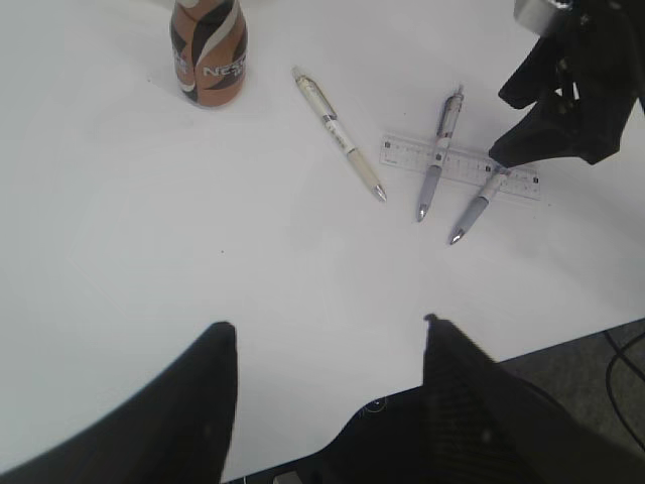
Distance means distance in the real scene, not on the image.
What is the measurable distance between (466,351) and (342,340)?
323mm

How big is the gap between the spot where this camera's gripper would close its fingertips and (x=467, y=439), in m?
0.039

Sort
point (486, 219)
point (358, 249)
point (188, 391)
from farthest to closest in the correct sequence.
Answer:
point (486, 219) → point (358, 249) → point (188, 391)

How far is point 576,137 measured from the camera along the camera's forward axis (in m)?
0.340

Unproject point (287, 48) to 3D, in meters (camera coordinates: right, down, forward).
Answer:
(-0.033, -0.166, 0.468)

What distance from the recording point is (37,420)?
35.8cm

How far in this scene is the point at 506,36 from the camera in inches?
20.61

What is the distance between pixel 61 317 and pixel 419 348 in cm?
28.7

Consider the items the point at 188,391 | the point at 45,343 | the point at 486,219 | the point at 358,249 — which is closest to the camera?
the point at 188,391

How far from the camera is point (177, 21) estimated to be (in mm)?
348

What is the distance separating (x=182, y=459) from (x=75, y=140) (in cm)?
39.1

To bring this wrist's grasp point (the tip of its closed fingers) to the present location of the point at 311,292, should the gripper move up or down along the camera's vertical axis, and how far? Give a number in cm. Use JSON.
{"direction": "down", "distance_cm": 2.5}

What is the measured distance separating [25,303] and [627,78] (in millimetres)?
439

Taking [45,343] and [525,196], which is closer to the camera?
[45,343]

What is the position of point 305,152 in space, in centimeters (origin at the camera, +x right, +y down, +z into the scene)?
(-1.6, -6.6, 44.8)

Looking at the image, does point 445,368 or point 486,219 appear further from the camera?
point 486,219

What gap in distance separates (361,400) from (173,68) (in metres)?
0.328

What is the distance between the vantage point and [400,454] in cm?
41.0

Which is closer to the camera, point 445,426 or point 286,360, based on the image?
point 445,426

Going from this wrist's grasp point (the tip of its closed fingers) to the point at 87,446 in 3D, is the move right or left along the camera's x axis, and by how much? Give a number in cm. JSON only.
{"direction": "left", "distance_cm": 3.5}

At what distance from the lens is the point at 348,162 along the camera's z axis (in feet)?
1.489

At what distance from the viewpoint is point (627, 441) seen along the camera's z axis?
121.7 cm

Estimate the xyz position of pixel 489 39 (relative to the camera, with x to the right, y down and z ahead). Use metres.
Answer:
(0.172, -0.192, 0.518)

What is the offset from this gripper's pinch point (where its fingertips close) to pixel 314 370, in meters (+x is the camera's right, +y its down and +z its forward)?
(-0.009, 0.087, 0.286)

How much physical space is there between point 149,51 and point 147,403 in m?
0.420

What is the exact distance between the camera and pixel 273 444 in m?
0.387

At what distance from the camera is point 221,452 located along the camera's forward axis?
10.5cm
